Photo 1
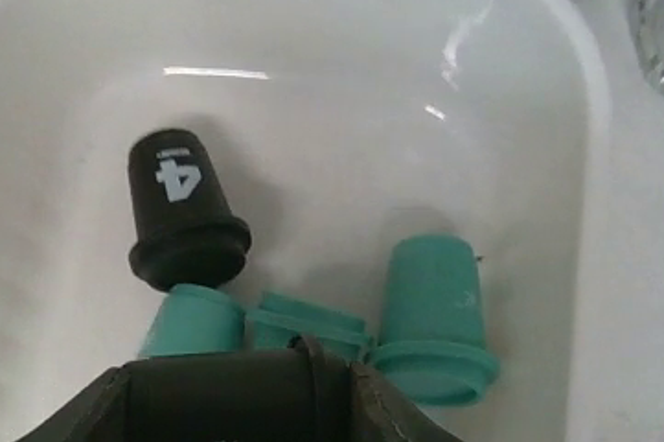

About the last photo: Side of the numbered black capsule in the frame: left.
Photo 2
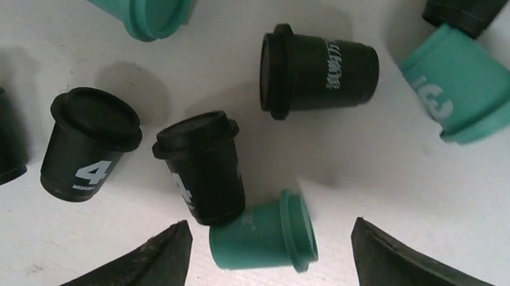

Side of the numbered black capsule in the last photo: left.
